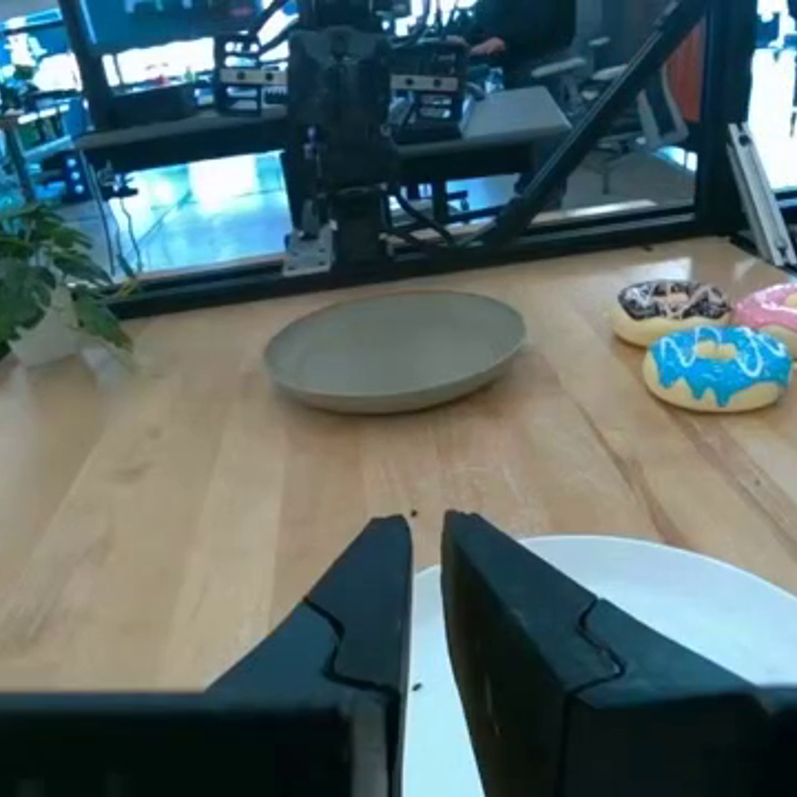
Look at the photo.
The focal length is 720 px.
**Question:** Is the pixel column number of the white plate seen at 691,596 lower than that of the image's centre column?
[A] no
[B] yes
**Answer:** [A] no

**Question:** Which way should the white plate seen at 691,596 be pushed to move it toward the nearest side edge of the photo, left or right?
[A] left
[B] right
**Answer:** [B] right

